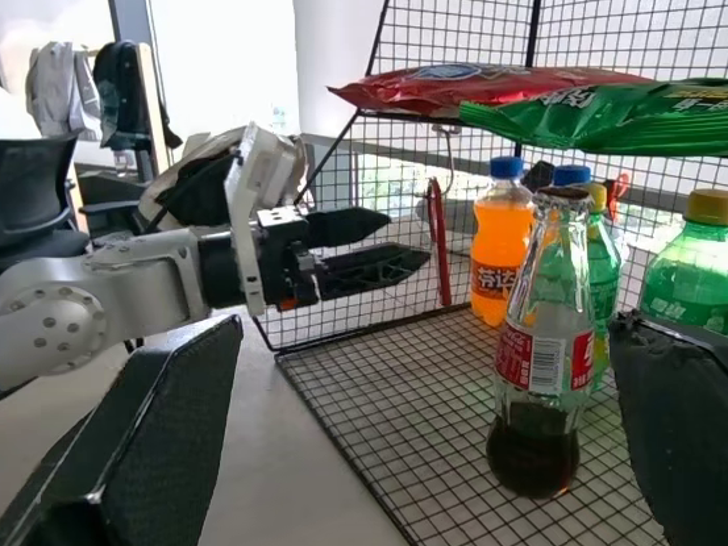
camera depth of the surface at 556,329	26.1 centimeters.
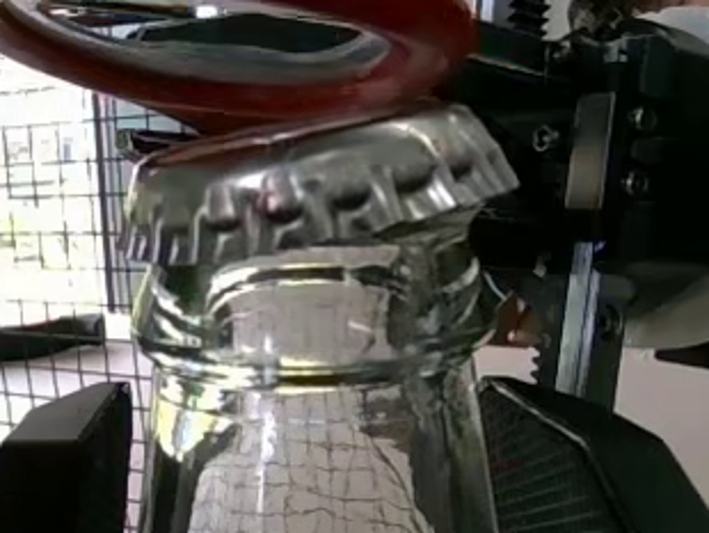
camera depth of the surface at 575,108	15.1 centimeters.
